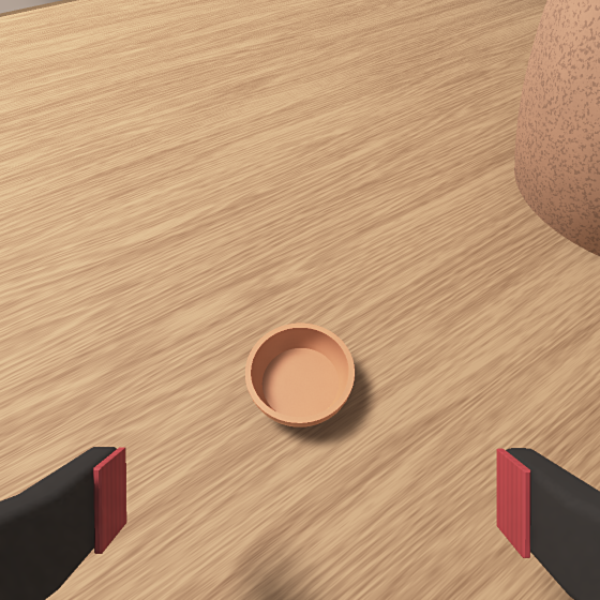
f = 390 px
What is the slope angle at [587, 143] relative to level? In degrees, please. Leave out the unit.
79
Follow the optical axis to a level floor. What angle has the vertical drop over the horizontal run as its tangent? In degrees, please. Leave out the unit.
54
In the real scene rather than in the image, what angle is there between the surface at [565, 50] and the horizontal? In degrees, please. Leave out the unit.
85
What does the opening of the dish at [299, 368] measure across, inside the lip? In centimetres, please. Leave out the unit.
4.9
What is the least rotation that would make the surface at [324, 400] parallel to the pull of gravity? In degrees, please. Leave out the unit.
90
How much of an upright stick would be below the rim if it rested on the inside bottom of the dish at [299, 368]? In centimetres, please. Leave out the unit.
1.5
